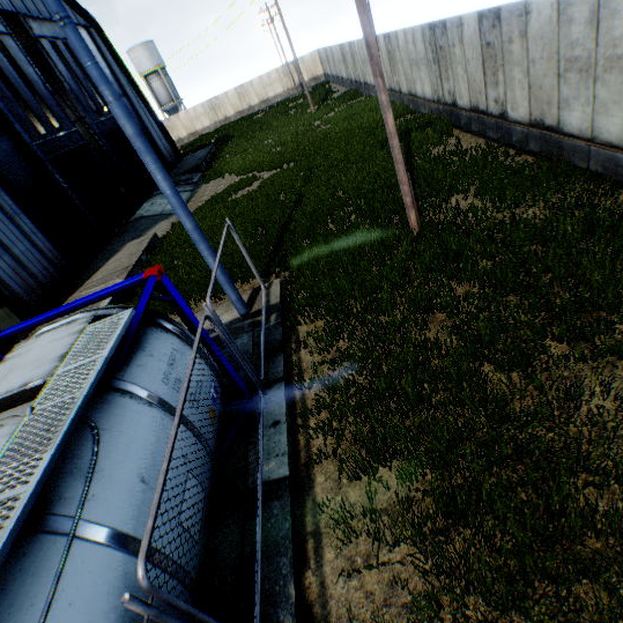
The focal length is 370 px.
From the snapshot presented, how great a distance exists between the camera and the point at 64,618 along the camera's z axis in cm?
263

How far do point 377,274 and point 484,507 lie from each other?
18.1ft

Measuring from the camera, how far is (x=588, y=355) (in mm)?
5068

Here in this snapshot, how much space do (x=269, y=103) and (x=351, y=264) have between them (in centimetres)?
5000

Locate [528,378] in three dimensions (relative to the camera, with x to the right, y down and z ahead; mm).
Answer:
(3106, 952, 5229)

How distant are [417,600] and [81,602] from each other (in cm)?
307

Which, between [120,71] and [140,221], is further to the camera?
[120,71]

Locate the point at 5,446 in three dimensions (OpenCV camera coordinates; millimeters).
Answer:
(-2669, 1176, 3298)

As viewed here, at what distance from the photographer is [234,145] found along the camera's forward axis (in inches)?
1269

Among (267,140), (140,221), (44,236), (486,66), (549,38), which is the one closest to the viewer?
(549,38)

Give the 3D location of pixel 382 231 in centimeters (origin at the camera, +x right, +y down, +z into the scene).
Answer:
(191, -216, 991)

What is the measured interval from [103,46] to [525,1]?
102 feet

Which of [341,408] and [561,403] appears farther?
[341,408]

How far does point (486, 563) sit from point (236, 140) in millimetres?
35574

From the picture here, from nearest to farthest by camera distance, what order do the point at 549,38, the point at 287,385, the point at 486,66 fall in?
the point at 287,385, the point at 549,38, the point at 486,66

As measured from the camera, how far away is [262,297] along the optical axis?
9462 millimetres

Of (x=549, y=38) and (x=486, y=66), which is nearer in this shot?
(x=549, y=38)

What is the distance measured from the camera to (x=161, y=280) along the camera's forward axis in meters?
5.35

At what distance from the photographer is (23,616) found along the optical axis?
99.1 inches

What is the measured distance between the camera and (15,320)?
12.7m

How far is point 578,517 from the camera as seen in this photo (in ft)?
12.0

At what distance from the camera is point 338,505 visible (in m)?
4.74

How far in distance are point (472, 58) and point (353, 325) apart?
10.7m
